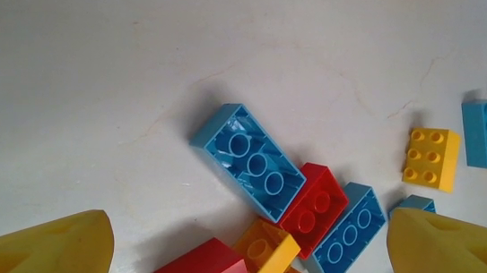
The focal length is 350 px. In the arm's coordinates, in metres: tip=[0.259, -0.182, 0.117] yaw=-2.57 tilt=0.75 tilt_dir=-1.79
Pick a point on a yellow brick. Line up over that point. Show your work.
Yellow brick: at (433, 147)
Where the gripper would land: (138, 176)
Error right in the picture ~ 0.229 m
Error up in the picture ~ 0.004 m
Picture right, in the arm's axes = (cos(yaw), sin(yaw)) = (cos(-2.57), sin(-2.57)) = (-0.841, -0.541)
Picture up, in the arm's axes = (-sin(yaw), cos(yaw)) = (0.541, -0.841)
Move = error right * picture right + error up * picture up = 0.229 * (-0.841, -0.541) + 0.004 * (0.541, -0.841) = (-0.190, -0.127) m
New position = tip + move = (0.259, -0.182) + (-0.190, -0.127) = (0.069, -0.309) m
Length of the move = sqrt((-0.190)**2 + (-0.127)**2) = 0.229 m
Already lined up (within 0.02 m)? 0.229 >= 0.02, so no
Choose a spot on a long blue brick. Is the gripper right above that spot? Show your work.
Long blue brick: at (482, 123)
Where the gripper would land: (138, 176)
Error right in the picture ~ 0.319 m
Error up in the picture ~ 0.021 m
Picture right, in the arm's axes = (cos(yaw), sin(yaw)) = (cos(-2.57), sin(-2.57)) = (-0.841, -0.541)
Picture up, in the arm's axes = (-sin(yaw), cos(yaw)) = (0.541, -0.841)
Move = error right * picture right + error up * picture up = 0.319 * (-0.841, -0.541) + 0.021 * (0.541, -0.841) = (-0.257, -0.190) m
New position = tip + move = (0.259, -0.182) + (-0.257, -0.190) = (0.002, -0.372) m
Length of the move = sqrt((-0.257)**2 + (-0.190)**2) = 0.320 m
Lined up (within 0.02 m)? 0.320 >= 0.02, so no
